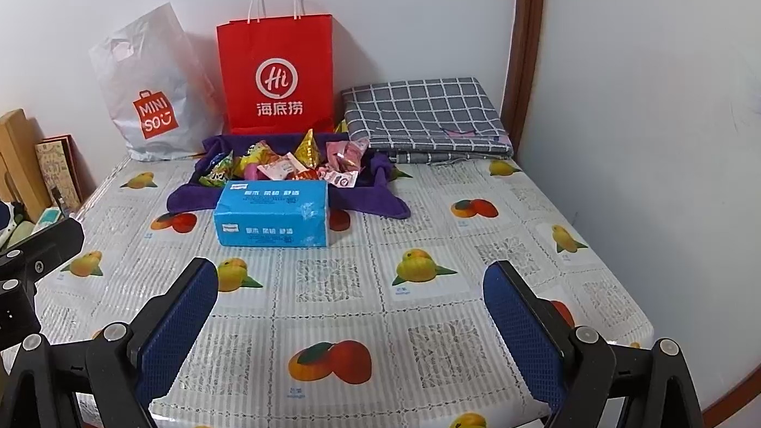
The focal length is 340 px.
which one's actually smaller, the grey checked cloth at pixel (437, 120) or the blue tissue pack? -> the blue tissue pack
Toward which side of the frame must the red bag at pixel (276, 63) be moved to get to the grey checked cloth at pixel (437, 120)? Say left or right. -> right
which direction in depth does the grey checked cloth at pixel (437, 120) travel to get to the blue tissue pack: farther from the camera or closer to it? -> closer
